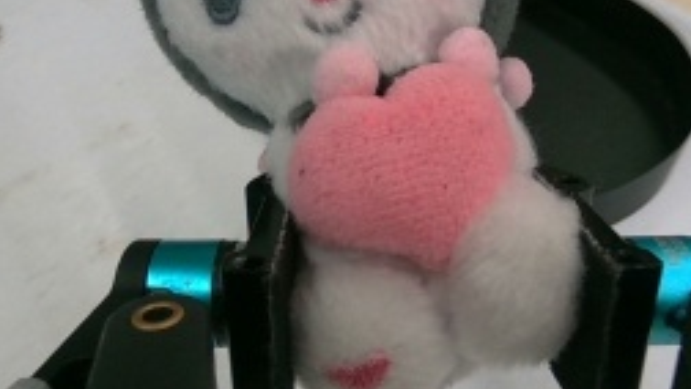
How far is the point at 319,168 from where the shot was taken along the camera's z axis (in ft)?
0.244

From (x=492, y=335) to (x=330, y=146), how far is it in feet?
0.111

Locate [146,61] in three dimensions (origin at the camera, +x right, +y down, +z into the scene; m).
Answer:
(-0.117, -0.079, 0.353)

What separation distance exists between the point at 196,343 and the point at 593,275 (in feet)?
0.172

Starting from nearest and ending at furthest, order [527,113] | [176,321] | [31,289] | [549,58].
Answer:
[176,321], [31,289], [527,113], [549,58]

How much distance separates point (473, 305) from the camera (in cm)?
7.9

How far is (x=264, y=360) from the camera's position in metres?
0.074

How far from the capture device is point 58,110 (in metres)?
0.333

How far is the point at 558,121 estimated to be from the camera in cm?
29.2

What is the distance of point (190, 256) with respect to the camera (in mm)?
82

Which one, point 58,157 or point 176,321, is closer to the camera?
point 176,321

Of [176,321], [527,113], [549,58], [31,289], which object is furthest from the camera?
[549,58]

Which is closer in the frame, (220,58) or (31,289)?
(220,58)

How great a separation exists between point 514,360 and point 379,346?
19 mm

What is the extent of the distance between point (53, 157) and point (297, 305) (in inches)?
10.76

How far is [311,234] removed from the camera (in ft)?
0.269

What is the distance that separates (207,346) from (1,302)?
0.240 m

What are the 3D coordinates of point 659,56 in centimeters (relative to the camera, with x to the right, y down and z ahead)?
(15.5, -6.8, 29.1)

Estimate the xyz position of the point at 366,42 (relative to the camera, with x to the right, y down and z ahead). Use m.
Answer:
(0.003, -0.022, 0.085)

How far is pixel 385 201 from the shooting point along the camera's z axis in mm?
73

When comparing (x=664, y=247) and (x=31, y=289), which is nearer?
(x=664, y=247)

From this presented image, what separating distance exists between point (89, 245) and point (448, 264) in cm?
23.6

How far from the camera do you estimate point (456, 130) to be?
2.92 inches
